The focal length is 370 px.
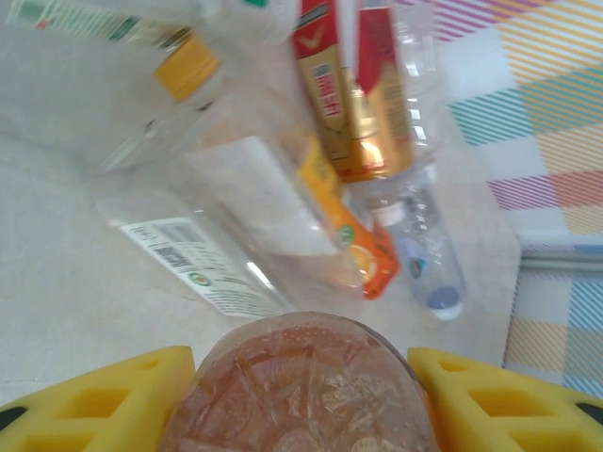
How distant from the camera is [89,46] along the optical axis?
0.187m

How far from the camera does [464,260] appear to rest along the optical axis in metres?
0.518

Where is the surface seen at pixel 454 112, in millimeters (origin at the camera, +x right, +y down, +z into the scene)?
(216, -156, 501)

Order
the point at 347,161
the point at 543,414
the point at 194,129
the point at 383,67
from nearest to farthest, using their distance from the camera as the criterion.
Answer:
1. the point at 543,414
2. the point at 194,129
3. the point at 383,67
4. the point at 347,161

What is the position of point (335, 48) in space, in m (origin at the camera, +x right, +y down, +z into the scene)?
(0.027, -0.121, 0.250)

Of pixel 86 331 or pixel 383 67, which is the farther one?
pixel 383 67

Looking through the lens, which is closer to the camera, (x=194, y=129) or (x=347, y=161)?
(x=194, y=129)

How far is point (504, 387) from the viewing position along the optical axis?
70 mm

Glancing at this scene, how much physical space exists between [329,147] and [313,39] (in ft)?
0.256

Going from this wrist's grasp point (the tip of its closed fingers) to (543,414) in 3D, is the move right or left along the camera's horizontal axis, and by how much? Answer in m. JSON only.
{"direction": "right", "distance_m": 0.041}

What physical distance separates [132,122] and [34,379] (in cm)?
13.5

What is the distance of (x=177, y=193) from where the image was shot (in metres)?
0.131

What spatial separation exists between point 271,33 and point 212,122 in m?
0.119

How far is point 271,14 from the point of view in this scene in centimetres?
21.7

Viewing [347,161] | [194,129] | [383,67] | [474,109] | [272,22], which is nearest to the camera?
[194,129]

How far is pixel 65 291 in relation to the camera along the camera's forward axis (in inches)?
7.04

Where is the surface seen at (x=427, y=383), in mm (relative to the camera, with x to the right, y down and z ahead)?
(28, 33, 78)

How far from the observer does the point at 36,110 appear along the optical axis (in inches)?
6.74

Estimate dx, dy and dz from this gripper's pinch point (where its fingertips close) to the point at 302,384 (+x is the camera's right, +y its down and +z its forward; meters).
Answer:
(0.001, -0.004, -0.021)

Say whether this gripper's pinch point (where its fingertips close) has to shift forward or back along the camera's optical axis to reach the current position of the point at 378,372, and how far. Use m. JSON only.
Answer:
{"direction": "back", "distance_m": 0.020}

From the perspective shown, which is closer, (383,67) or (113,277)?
(113,277)

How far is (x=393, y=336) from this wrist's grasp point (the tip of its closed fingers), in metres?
0.319

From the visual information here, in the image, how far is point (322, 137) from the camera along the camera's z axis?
292mm

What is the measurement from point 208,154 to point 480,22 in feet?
1.274

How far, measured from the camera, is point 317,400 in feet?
0.230

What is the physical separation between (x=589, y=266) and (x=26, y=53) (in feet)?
2.732

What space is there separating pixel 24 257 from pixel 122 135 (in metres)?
0.077
